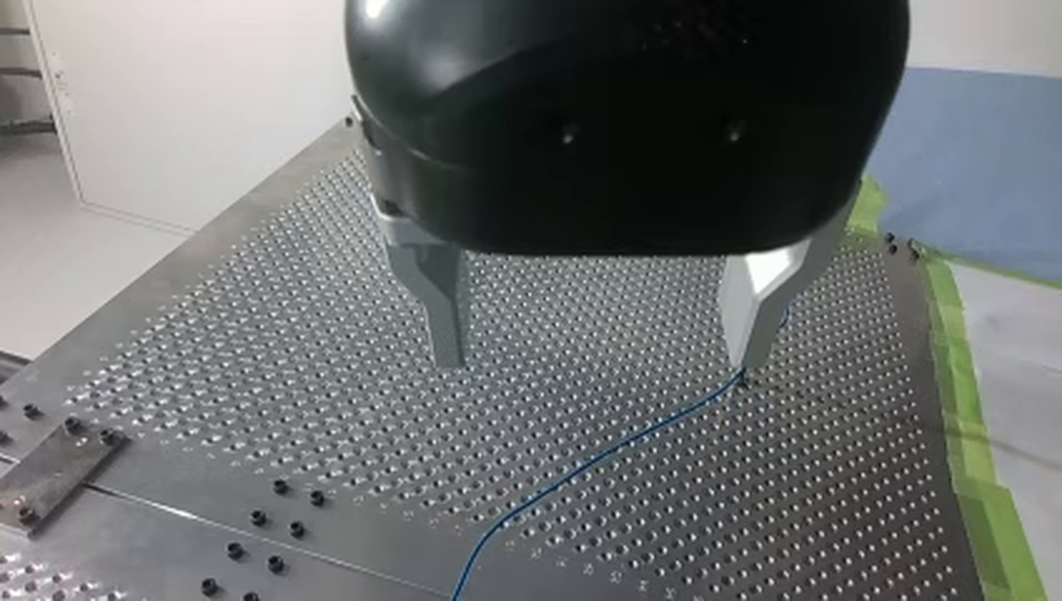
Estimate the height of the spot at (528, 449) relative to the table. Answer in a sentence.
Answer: Relative to the table, the height of the spot at (528, 449) is 0 millimeters.
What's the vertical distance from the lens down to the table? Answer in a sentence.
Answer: The lens's height over the table is 467 millimeters.
